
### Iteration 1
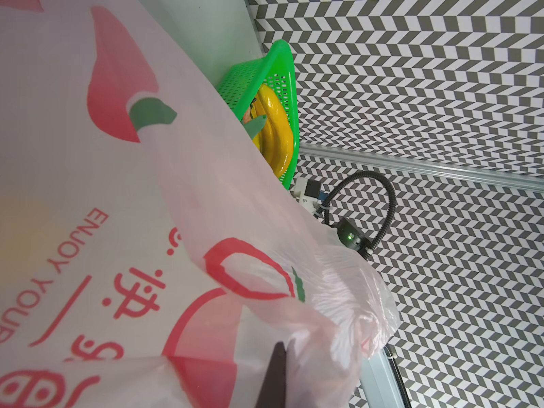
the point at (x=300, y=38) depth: 20.4 inches
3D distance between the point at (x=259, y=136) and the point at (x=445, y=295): 29.8 inches
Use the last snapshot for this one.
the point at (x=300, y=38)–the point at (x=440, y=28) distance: 10.1 inches

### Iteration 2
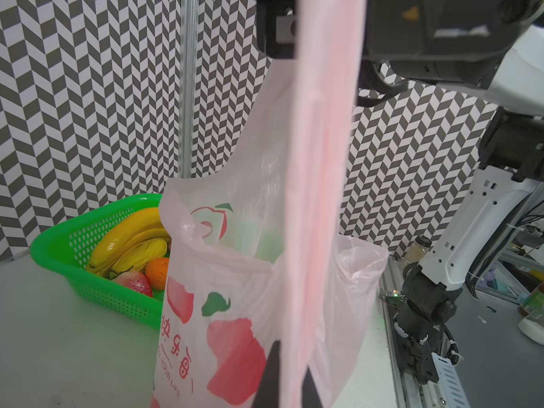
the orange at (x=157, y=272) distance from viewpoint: 15.9 inches
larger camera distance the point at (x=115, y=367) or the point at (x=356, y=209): the point at (x=356, y=209)
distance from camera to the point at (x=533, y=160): 11.9 inches
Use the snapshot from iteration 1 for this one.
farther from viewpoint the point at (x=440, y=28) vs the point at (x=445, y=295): the point at (x=445, y=295)
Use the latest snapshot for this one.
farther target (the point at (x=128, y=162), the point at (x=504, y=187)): the point at (x=128, y=162)

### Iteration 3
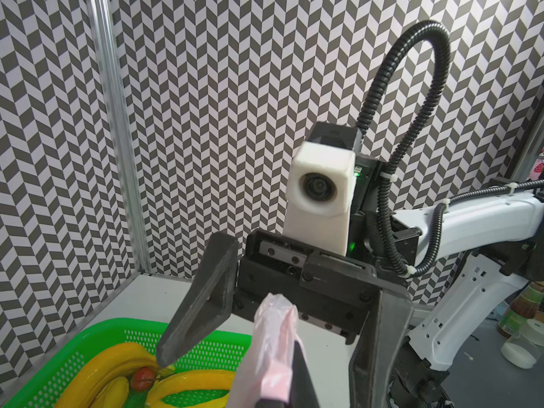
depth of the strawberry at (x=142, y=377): 16.0 inches
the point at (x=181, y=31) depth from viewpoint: 21.3 inches

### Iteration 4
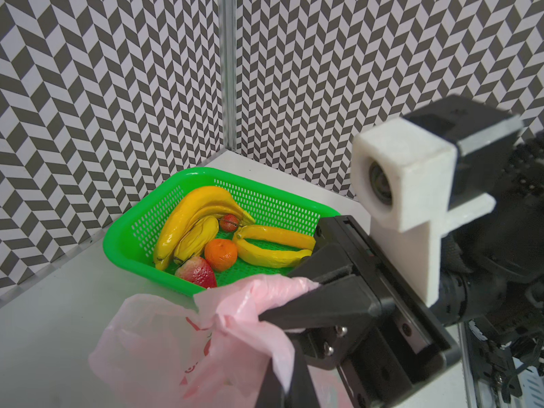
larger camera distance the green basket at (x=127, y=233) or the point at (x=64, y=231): the point at (x=64, y=231)
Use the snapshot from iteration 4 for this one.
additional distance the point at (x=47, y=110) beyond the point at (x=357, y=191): 10.5 inches
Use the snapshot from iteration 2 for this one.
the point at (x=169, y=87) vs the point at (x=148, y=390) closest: the point at (x=148, y=390)
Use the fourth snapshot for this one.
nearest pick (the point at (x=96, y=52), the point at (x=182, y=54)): the point at (x=96, y=52)
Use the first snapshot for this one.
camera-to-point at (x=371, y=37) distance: 18.5 inches
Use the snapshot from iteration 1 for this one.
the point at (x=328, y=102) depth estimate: 26.7 inches
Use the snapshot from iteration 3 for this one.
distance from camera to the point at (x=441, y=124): 21.1 inches
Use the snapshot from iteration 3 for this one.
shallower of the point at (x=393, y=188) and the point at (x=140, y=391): the point at (x=140, y=391)
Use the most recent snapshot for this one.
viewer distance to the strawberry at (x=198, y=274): 14.3 inches
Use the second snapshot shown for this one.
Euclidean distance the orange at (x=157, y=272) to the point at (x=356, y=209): 22.6 inches
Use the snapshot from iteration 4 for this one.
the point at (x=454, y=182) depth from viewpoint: 3.1 inches
